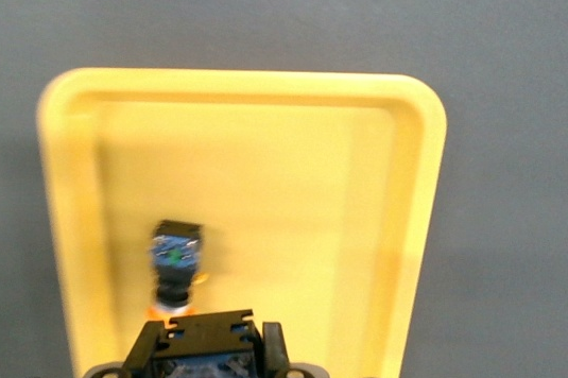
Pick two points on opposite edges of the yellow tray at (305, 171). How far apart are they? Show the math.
Real span ≈ 26.7 cm
Opposite edges: (52, 223), (426, 233)
Apparent span = √((426 − 52)² + (233 − 223)²) = 374 px
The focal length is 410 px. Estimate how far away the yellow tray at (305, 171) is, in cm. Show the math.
Depth = focal length × real span / apparent span = 410 × 26.7 / 374 = 29.3 cm
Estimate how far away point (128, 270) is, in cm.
34.0
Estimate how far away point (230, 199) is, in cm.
31.5
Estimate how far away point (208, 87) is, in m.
0.263
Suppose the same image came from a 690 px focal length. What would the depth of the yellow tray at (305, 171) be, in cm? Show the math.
Depth = focal length × real span / apparent span = 690 × 26.7 / 374 = 49.3 cm
